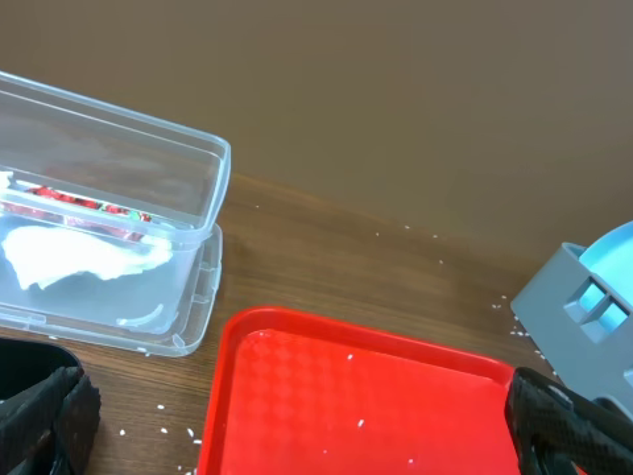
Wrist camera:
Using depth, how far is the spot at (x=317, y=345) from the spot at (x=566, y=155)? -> 49.3 cm
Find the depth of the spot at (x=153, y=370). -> 28.9 cm
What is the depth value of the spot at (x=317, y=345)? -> 36.3 cm
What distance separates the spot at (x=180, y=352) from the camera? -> 30.4 cm
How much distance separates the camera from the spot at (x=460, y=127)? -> 59.6 cm
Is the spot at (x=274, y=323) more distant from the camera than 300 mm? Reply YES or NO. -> YES
